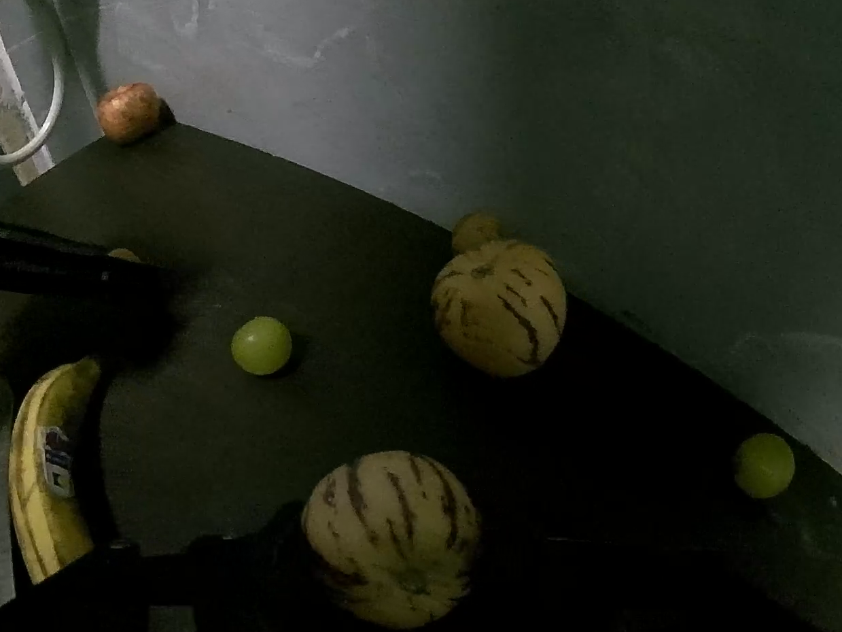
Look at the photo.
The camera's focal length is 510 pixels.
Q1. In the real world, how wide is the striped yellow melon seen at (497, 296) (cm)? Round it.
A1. 5 cm

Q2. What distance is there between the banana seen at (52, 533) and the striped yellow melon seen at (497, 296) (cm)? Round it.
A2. 18 cm

